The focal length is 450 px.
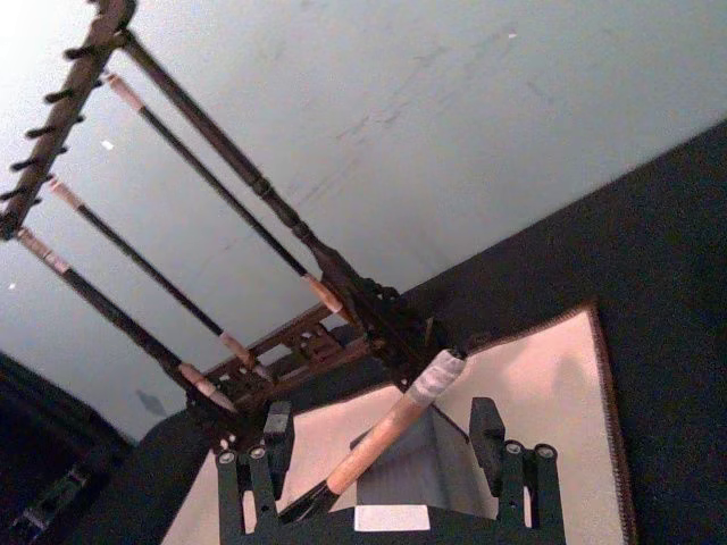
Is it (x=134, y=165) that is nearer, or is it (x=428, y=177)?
(x=428, y=177)

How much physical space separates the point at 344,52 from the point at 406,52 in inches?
2.18

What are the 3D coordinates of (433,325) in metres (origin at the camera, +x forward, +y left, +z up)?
(0.393, -0.064, -0.046)

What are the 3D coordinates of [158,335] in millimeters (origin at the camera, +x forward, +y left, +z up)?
(746, 339, -105)

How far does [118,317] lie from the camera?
0.429 meters

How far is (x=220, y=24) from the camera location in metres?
0.410

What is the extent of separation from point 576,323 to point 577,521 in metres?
0.127

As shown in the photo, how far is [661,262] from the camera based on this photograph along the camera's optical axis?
28.6cm

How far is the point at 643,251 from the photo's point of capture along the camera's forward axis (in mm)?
304

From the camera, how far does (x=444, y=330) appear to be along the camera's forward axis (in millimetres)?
404

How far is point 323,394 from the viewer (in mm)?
483

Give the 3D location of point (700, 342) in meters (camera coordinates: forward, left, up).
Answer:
(0.228, -0.175, -0.036)

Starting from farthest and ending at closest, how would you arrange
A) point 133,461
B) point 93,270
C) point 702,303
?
point 133,461 → point 93,270 → point 702,303

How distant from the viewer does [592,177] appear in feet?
1.315

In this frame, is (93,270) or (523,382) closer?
(523,382)

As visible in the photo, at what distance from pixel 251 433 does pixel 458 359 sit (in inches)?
13.94

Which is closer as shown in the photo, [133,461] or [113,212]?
[113,212]

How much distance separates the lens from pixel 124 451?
39.82 inches

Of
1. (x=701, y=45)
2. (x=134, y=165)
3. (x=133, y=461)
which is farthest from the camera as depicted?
(x=133, y=461)

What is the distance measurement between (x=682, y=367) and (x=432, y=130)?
0.923ft

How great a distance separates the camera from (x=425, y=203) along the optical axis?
1.525 feet

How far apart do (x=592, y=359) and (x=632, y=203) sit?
0.156 meters

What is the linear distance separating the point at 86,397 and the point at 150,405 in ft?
0.580
